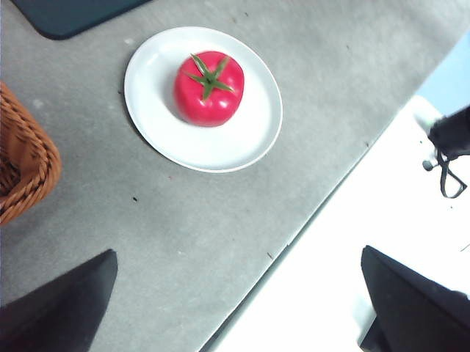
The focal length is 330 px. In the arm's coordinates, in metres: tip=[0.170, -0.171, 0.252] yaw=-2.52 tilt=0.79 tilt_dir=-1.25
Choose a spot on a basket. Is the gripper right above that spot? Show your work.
Basket: pixel (30, 158)
Going straight down, the gripper lands at: (175, 293)
Offset right in the picture ≈ -0.133 m
Offset up in the picture ≈ 0.101 m
Picture right, in the arm's axes = (cos(yaw), sin(yaw)) = (cos(-2.52), sin(-2.52)) = (-0.813, -0.582)
Picture up, in the arm's axes = (-sin(yaw), cos(yaw)) = (0.582, -0.813)
Move = offset right × picture right + offset up × picture up = -0.133 × (-0.813, -0.582) + 0.101 × (0.582, -0.813) = (0.167, -0.005) m
Goal = tip + move = (0.170, -0.171) + (0.167, -0.005) = (0.337, -0.176) m
Length of the move = √(0.167² + (-0.005)²) = 0.167 m
Lined up (within 0.02 m)? 0.167 ≥ 0.02, so no
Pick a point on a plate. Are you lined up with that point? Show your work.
Plate: pixel (232, 146)
Going straight down, the gripper lands at: (175, 293)
Offset right in the picture ≈ 0.054 m
Offset up in the picture ≈ 0.166 m
Picture right, in the arm's axes = (cos(yaw), sin(yaw)) = (cos(-2.52), sin(-2.52)) = (-0.813, -0.582)
Picture up, in the arm's axes = (-sin(yaw), cos(yaw)) = (0.582, -0.813)
Move = offset right × picture right + offset up × picture up = 0.054 × (-0.813, -0.582) + 0.166 × (0.582, -0.813) = (0.053, -0.166) m
Goal = tip + move = (0.170, -0.171) + (0.053, -0.166) = (0.223, -0.337) m
Length of the move = √(0.053² + (-0.166)²) = 0.174 m
Lined up (within 0.02 m)? 0.174 ≥ 0.02, so no
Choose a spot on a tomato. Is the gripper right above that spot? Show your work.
Tomato: pixel (209, 82)
Going straight down, the gripper lands at: (175, 293)
Offset right in the picture ≈ 0.012 m
Offset up in the picture ≈ 0.198 m
Picture right, in the arm's axes = (cos(yaw), sin(yaw)) = (cos(-2.52), sin(-2.52)) = (-0.813, -0.582)
Picture up, in the arm's axes = (-sin(yaw), cos(yaw)) = (0.582, -0.813)
Move = offset right × picture right + offset up × picture up = 0.012 × (-0.813, -0.582) + 0.198 × (0.582, -0.813) = (0.105, -0.168) m
Goal = tip + move = (0.170, -0.171) + (0.105, -0.168) = (0.275, -0.339) m
Length of the move = √(0.105² + (-0.168)²) = 0.198 m
Lined up (within 0.02 m)? 0.198 ≥ 0.02, so no
